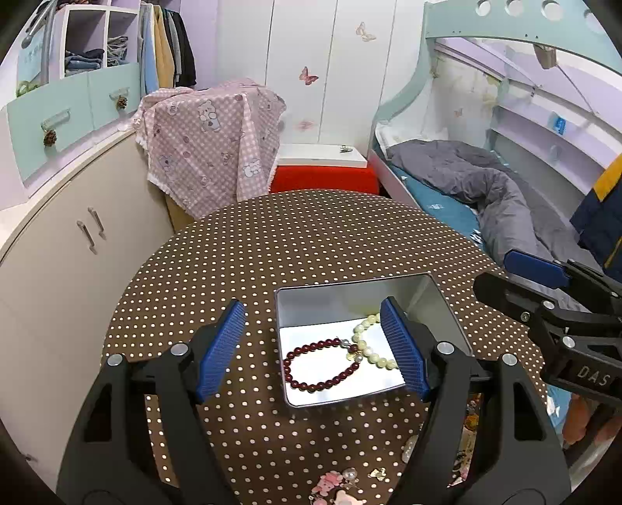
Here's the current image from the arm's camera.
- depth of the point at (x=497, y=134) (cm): 151.6
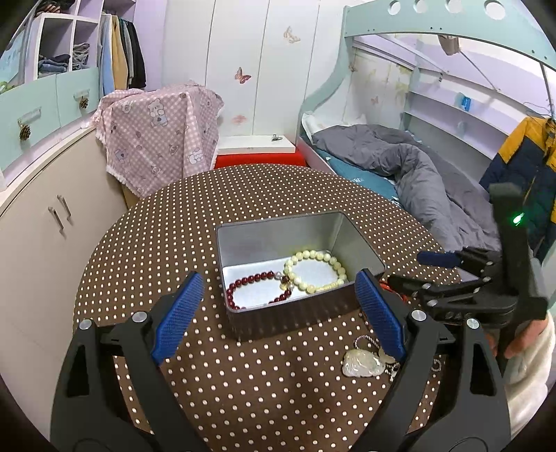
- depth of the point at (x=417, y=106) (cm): 158.0
